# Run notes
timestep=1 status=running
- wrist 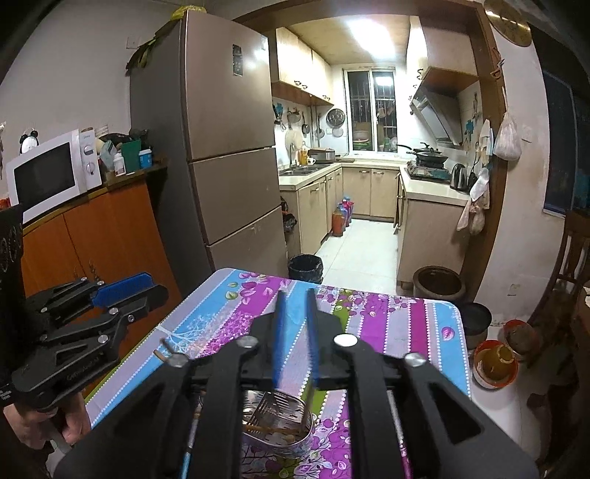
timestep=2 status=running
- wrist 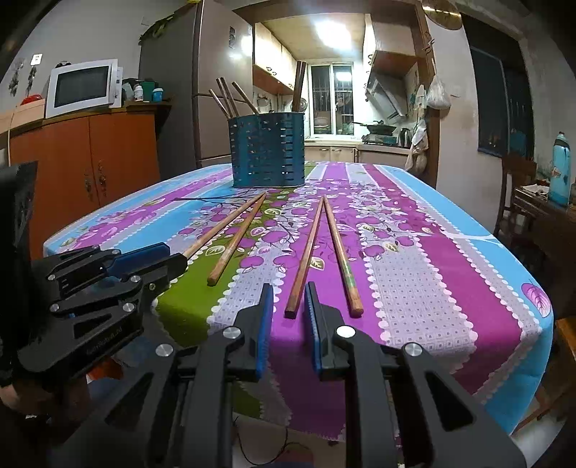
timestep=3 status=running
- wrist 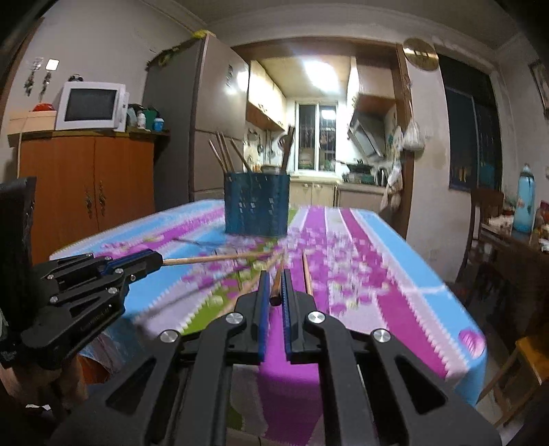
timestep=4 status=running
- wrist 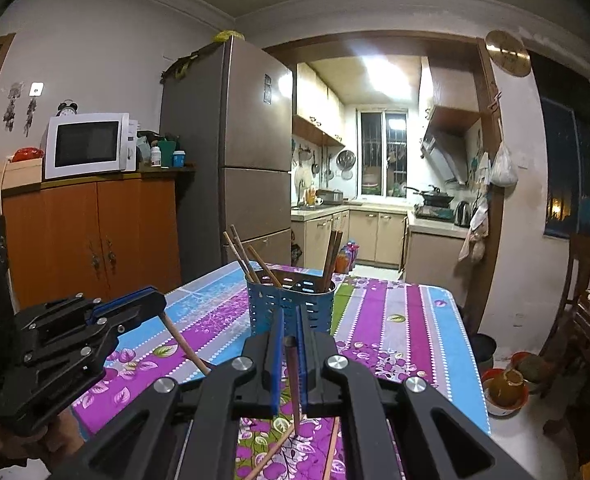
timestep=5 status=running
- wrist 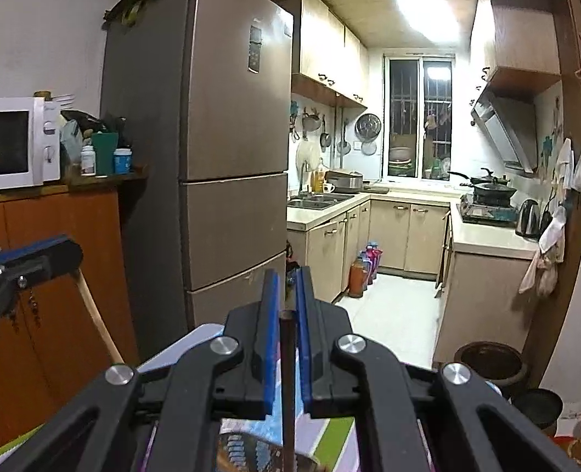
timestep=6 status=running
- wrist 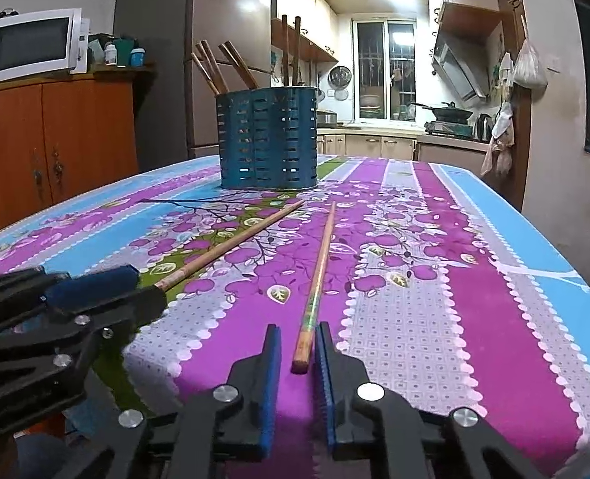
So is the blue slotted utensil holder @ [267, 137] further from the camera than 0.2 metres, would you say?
yes
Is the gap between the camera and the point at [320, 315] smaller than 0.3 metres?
yes
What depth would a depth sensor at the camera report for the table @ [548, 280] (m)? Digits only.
0.17
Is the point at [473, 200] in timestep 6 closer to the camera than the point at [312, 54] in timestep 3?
yes
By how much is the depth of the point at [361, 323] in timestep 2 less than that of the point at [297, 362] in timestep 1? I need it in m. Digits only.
0.31
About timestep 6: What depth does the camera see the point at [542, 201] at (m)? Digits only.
1.17
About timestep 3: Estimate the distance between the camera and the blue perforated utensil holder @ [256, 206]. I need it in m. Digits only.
0.44
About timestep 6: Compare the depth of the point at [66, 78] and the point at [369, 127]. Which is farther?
point at [369, 127]
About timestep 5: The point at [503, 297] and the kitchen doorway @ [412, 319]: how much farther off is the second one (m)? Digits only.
0.93
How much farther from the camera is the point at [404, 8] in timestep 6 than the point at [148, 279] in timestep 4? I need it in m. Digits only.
1.61
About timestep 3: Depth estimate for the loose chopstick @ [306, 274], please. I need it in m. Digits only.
0.29
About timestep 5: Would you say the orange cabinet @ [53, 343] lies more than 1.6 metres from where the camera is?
no
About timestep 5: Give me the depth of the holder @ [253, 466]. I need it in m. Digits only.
0.40
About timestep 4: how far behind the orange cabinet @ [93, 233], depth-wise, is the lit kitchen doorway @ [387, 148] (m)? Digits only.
2.66
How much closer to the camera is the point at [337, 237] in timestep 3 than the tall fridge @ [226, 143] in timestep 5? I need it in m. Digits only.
0.58
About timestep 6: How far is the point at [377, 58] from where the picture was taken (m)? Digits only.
3.19
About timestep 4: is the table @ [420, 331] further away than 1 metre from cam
no
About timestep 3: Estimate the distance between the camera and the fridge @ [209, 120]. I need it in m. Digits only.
1.09
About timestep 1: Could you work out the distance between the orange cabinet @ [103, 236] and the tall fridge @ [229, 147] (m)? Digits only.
0.64
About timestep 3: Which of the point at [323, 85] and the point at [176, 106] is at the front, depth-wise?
point at [176, 106]
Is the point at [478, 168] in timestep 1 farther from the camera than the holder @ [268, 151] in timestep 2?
yes
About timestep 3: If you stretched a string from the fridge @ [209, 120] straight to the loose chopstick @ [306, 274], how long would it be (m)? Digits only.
1.15
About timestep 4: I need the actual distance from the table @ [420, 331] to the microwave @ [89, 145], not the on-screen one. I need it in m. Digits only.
1.19
